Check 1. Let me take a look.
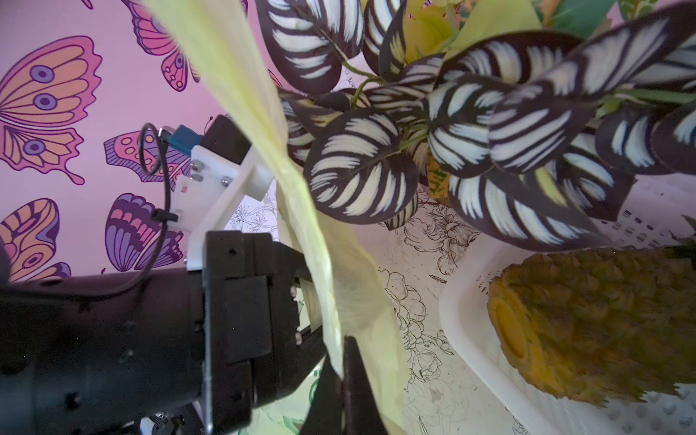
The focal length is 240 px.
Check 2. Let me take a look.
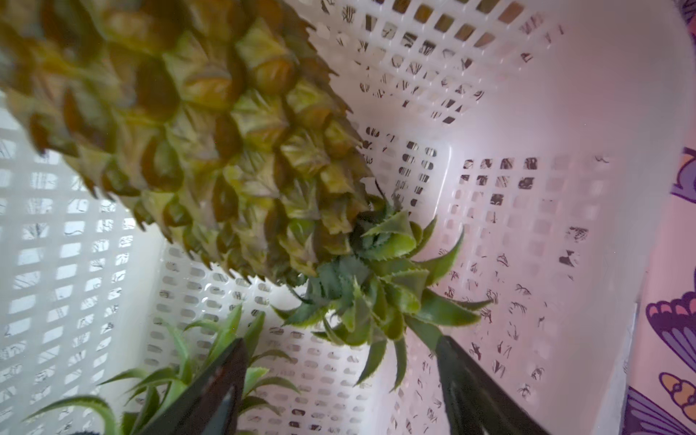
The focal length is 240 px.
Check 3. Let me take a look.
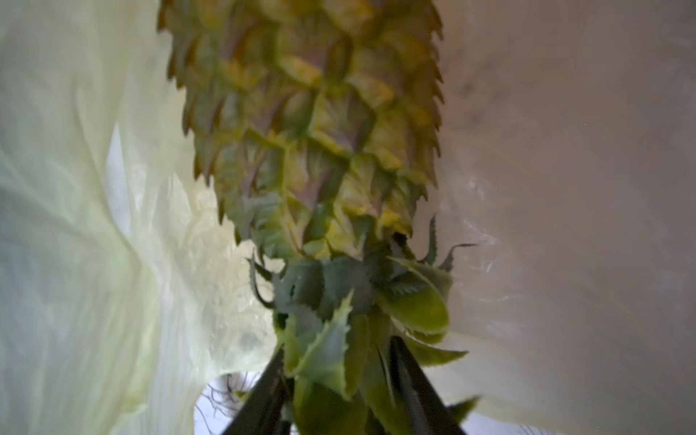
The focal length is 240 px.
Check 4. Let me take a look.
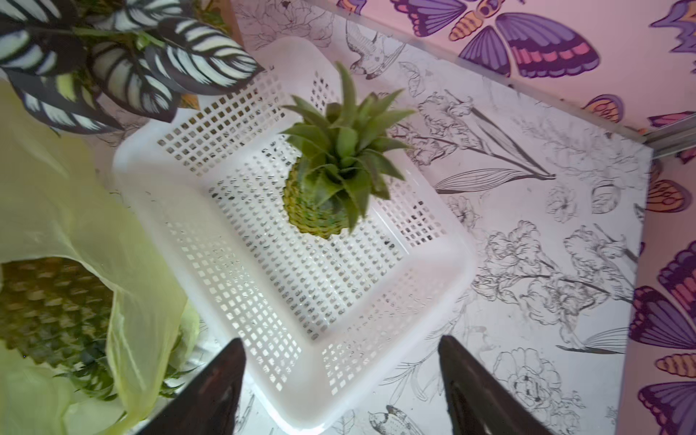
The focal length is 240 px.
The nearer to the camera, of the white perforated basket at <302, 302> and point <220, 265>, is point <220, 265>.
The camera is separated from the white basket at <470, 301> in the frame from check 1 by 21 centimetres.
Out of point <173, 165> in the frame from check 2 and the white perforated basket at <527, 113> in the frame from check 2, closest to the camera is point <173, 165> in the frame from check 2.
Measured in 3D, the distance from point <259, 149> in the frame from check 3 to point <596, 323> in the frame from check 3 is 20 centimetres.
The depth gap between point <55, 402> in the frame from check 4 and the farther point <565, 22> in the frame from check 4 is 10 centimetres.
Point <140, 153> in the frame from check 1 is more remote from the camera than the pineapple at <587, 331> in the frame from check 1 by 24 centimetres.
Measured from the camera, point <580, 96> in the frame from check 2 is 11 centimetres away.
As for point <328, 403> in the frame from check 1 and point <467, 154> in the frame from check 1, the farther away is point <467, 154> in the frame from check 1.
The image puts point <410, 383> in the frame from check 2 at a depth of 17 centimetres.
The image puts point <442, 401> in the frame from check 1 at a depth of 26 centimetres.
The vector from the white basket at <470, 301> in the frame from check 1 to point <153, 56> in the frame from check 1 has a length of 55 centimetres.
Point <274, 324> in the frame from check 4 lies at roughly 31 centimetres from the camera.
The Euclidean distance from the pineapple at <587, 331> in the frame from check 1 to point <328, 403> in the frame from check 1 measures 18 centimetres.
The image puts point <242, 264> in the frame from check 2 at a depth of 9 centimetres.
